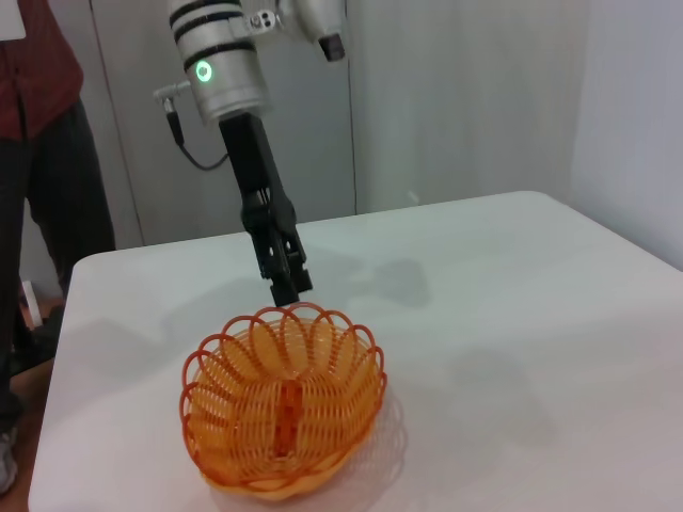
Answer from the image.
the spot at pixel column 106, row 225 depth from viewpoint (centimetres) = 151.8
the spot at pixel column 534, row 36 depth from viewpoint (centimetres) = 88.8
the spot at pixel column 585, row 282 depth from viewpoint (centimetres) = 65.8
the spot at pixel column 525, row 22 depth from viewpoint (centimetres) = 90.3
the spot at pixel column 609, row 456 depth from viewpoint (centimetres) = 44.0
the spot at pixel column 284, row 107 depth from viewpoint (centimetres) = 194.2
